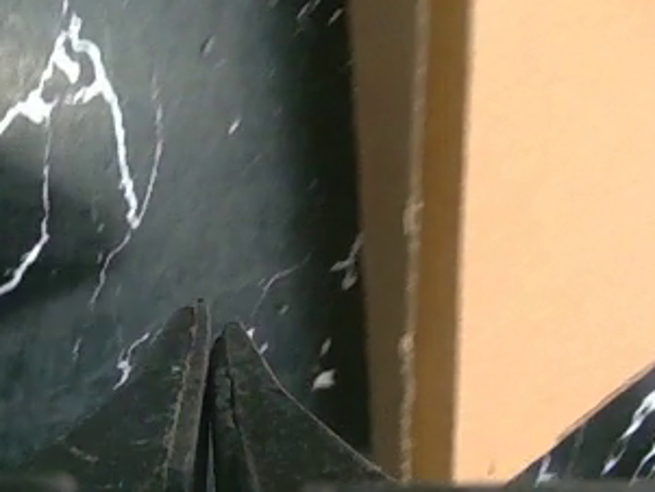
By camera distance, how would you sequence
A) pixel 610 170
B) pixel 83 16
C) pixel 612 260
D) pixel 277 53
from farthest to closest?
pixel 612 260 → pixel 610 170 → pixel 277 53 → pixel 83 16

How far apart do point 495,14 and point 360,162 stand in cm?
4.9

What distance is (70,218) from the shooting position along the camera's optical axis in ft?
0.483

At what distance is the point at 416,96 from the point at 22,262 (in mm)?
75

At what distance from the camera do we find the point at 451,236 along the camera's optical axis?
0.560 ft

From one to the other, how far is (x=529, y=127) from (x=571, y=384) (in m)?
0.091

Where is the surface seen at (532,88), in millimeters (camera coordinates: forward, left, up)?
(162, -37, 29)

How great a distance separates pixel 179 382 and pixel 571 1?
0.332 feet

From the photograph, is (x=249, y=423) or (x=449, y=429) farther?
(x=449, y=429)

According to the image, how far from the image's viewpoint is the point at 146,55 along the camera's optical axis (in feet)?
0.468

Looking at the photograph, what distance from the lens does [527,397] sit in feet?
0.723

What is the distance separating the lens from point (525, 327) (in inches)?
8.01

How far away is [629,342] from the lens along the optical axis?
0.245 meters

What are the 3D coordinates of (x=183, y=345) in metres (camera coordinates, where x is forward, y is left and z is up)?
(0.123, 0.021, -0.014)

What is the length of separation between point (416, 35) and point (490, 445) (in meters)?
0.114

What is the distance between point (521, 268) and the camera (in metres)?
0.190

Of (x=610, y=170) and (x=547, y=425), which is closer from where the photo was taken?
(x=610, y=170)

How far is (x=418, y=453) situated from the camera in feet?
0.708

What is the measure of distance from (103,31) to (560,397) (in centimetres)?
15.6

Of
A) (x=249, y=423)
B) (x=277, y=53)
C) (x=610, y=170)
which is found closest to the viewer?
(x=249, y=423)

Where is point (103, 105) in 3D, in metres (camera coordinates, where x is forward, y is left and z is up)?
(0.142, 0.038, 0.024)

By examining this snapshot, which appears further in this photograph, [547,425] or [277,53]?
[547,425]

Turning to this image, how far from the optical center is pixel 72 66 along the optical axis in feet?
0.442
